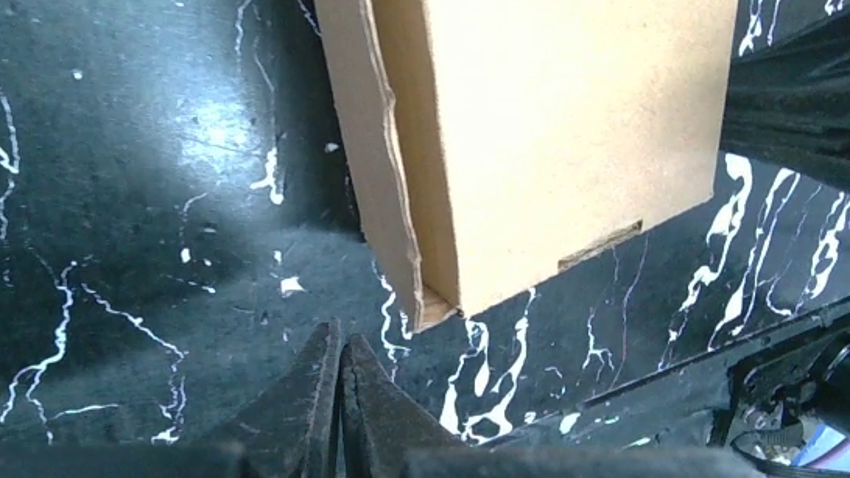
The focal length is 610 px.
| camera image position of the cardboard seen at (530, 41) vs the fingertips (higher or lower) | higher |
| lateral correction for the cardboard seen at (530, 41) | right |
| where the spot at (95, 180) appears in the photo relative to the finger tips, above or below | above |
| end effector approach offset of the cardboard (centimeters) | 3.6 |
